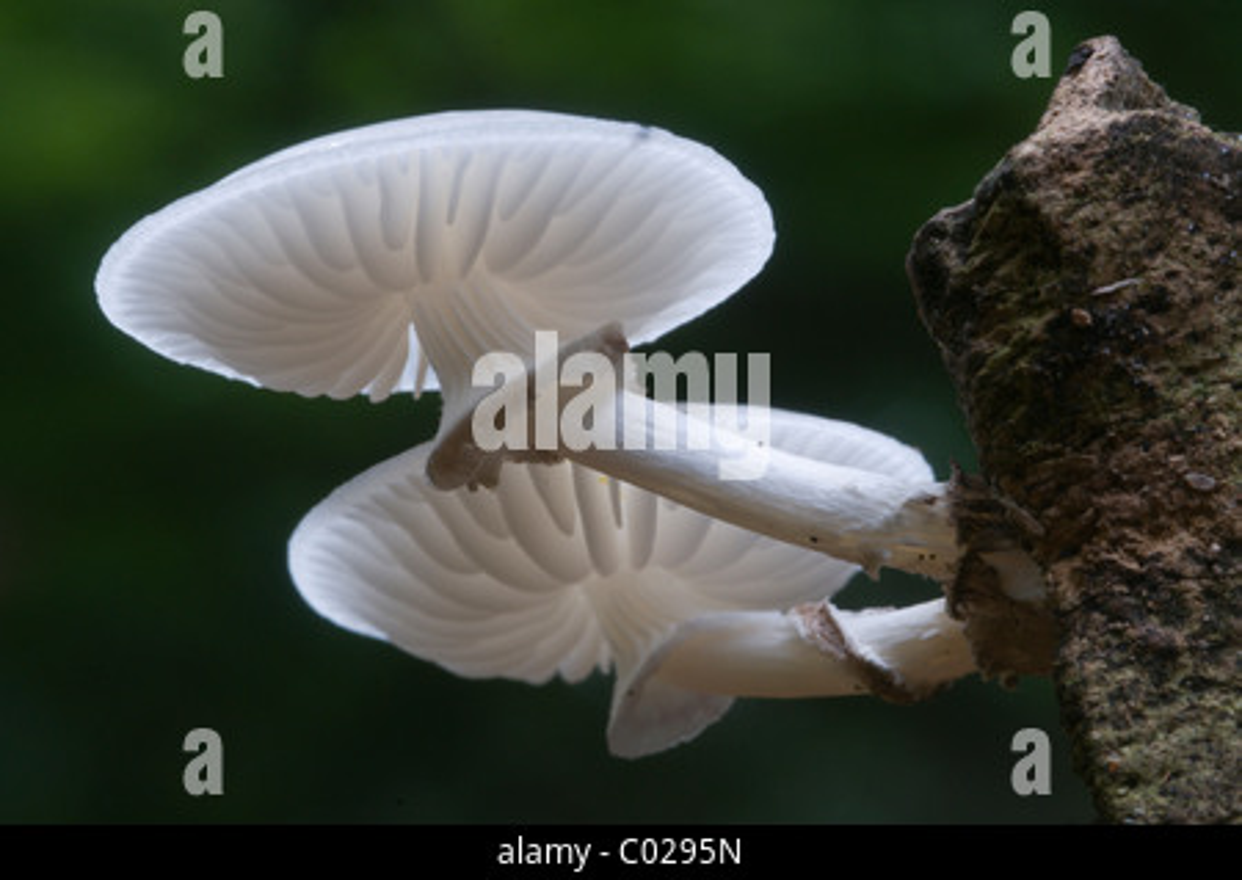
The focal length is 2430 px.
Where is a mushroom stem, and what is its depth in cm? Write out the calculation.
Location: (705, 464)
Opposite edges: (456, 409), (953, 536)
Apparent size = √((953 − 456)² + (536 − 409)²) = 513 px
True size ≈ 3.8 cm
Distance = focal length × true size ÷ apparent size = 2430 × 3.8 ÷ 513 = 18.0 cm
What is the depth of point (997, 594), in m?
0.170
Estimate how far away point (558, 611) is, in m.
0.226
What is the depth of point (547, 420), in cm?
18.6
